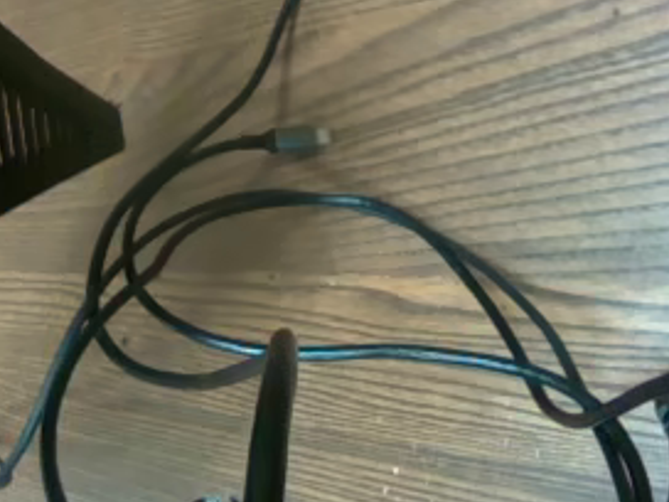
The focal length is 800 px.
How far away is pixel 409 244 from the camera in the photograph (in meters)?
0.353

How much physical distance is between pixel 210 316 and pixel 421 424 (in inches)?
5.22

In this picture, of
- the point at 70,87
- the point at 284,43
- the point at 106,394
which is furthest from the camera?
the point at 106,394

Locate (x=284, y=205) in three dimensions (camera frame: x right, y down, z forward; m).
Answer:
(-0.025, -0.022, 0.392)

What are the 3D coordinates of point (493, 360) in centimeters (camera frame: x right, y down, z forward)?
(6.3, 4.4, 32.8)

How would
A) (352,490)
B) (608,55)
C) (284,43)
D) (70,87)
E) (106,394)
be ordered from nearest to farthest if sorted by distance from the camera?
1. (70,87)
2. (608,55)
3. (352,490)
4. (284,43)
5. (106,394)

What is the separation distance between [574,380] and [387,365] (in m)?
0.082

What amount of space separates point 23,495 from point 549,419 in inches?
14.21

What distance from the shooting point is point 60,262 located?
1.622 feet

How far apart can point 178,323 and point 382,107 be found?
16.3cm

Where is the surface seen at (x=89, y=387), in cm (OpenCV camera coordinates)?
(-14.9, 8.3, 47.4)

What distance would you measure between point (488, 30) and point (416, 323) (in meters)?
0.127

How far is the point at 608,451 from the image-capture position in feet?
0.976

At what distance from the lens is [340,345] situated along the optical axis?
371mm

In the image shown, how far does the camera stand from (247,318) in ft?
1.328

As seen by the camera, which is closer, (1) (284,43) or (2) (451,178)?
(2) (451,178)

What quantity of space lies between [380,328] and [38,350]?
0.259 meters

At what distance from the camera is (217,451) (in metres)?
0.412

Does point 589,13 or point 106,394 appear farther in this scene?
point 106,394

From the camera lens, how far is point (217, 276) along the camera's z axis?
41.7 centimetres

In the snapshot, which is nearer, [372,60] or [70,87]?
[70,87]

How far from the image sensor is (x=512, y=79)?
330 mm

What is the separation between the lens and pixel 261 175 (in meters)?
0.403
